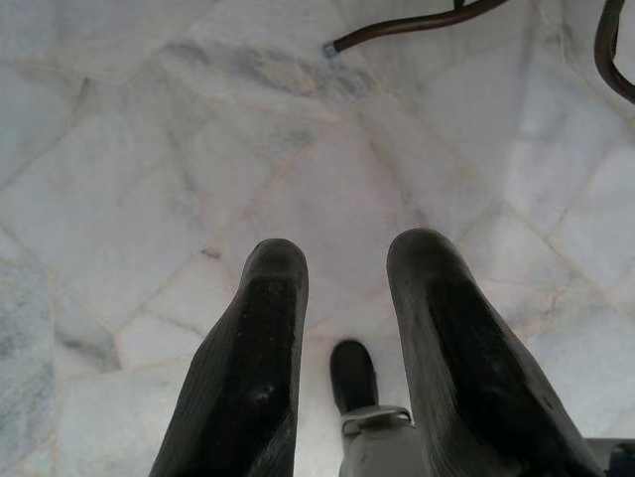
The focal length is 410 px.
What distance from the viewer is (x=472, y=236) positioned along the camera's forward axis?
2.327ft

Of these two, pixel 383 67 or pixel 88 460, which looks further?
pixel 383 67

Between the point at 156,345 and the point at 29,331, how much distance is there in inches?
8.22

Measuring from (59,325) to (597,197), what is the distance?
0.970 m

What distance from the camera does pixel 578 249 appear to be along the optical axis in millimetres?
719

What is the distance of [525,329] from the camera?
0.690 metres

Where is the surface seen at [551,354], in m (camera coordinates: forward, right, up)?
(0.686, 0.396, -0.197)

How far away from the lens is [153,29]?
75.4 centimetres

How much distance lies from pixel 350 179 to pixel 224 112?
256mm

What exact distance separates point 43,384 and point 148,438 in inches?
7.55

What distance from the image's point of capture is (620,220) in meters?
0.732

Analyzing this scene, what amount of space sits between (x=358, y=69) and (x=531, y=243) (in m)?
0.446

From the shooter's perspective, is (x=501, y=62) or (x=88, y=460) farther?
(x=501, y=62)

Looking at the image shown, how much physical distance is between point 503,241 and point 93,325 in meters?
0.713

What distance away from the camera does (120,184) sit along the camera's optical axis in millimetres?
696

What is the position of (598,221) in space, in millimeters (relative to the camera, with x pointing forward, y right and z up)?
(730, 509, 33)

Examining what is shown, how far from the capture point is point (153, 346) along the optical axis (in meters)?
0.659

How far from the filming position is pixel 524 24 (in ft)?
2.615

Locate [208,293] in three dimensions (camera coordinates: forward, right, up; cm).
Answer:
(67.2, -18.6, -9.1)

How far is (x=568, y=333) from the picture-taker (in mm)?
694
